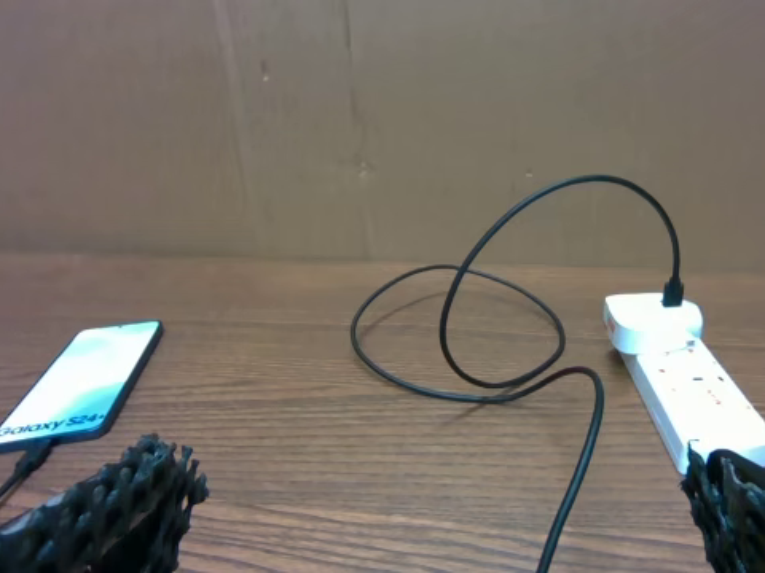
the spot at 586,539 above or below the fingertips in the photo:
below
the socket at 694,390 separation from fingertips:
0.318 m
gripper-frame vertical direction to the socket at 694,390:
down
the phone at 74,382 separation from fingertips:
0.439 m
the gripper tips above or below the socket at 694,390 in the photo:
below
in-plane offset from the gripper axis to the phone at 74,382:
0.304 m to the left, 0.171 m down
